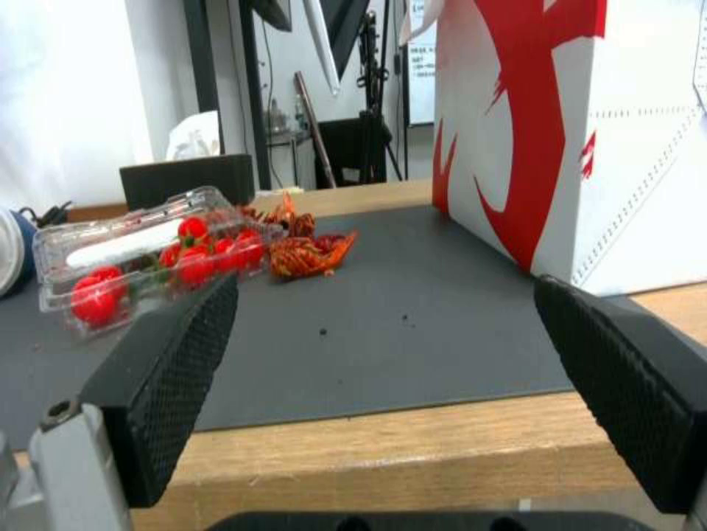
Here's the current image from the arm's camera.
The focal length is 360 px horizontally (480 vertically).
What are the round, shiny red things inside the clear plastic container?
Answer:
Tomatoes
In three-dimensional space, how far apart are the mat near [412, 332] and the spot near [589, 140]?
Answer:
Roughly 5.9 inches.
Are the camera and the surface at [210, 311] more than 5.5 inches apart? True or false?
Answer:
False.
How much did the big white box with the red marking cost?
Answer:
I can't tell what the box cost from this photo.
What's the depth of the mat near [412, 332] in this frame?
Answer:
Roughly 9.9 inches.
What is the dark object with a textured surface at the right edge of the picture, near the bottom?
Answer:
It's one of the gripper's black textured fingers.
